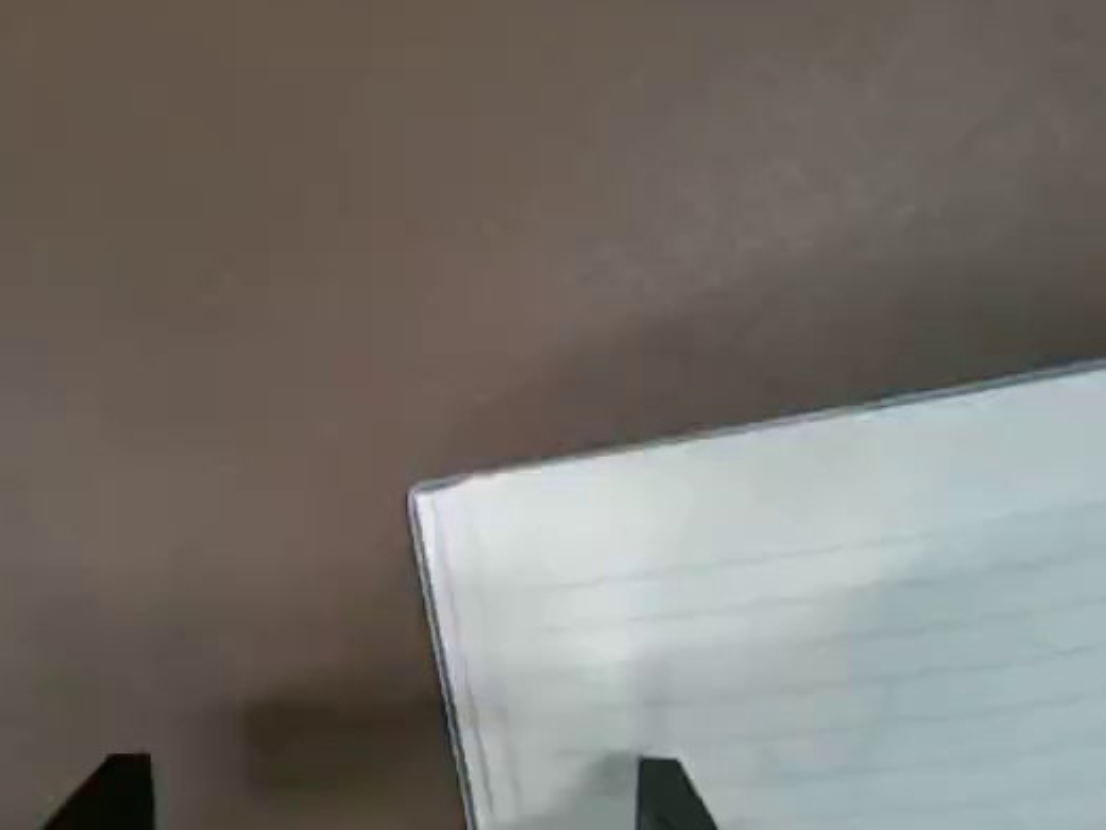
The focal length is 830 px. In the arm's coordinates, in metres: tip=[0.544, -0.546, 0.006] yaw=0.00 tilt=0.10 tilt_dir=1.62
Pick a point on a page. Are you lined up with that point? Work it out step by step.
Page: at (820, 663)
Spot straight below the gripper: (403, 749)
Error right in the picture: about 0.079 m
Error up in the picture: about 0.021 m
Picture right, in the arm's axes = (cos(yaw), sin(yaw)) = (cos(0.00), sin(0.00)) = (1.000, 0.000)
Picture up, in the arm's axes = (-sin(yaw), cos(yaw)) = (0.000, 1.000)
Move = error right * picture right + error up * picture up = 0.079 * (1.000, 0.000) + 0.021 * (0.000, 1.000) = (0.079, 0.021) m
Target = tip + move = (0.544, -0.546) + (0.079, 0.021) = (0.623, -0.525) m
Length of the move = sqrt(0.079^2 + 0.021^2) = 0.082 m
Lined up (within 0.02 m)? 0.082 >= 0.02, so no
